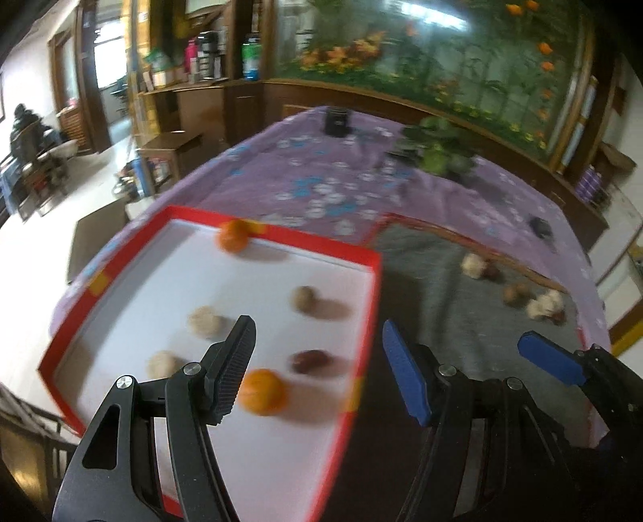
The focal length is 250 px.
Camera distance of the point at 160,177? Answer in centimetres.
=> 150.4 centimetres
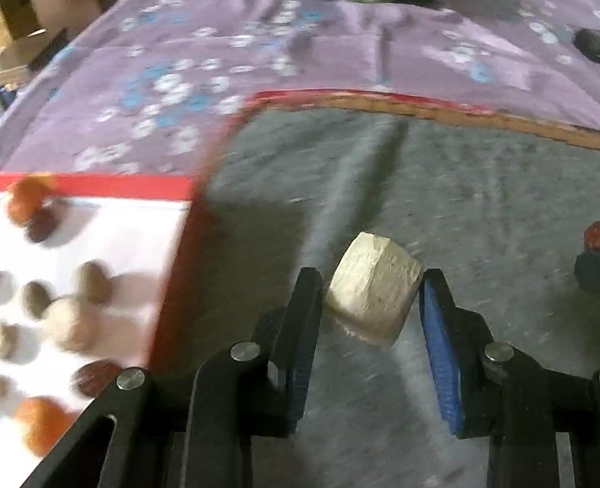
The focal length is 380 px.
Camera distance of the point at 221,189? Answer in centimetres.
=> 24.1 centimetres
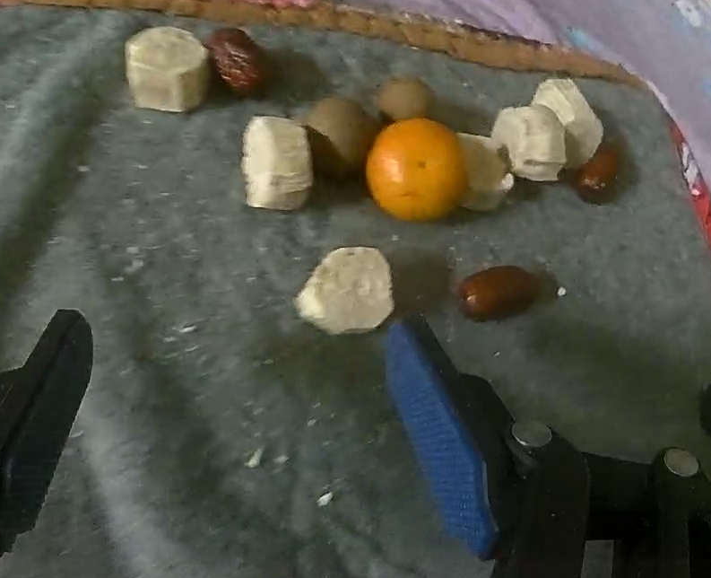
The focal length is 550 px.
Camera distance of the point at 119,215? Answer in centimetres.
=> 15.9 centimetres
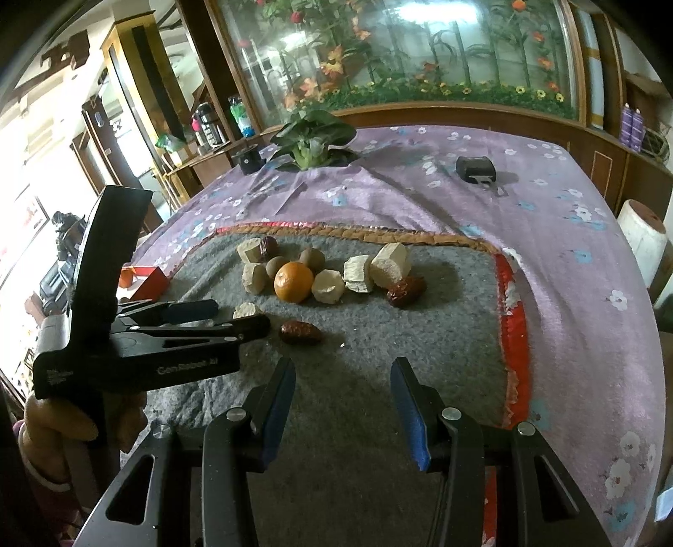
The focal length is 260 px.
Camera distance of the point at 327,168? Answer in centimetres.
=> 38.8 centimetres
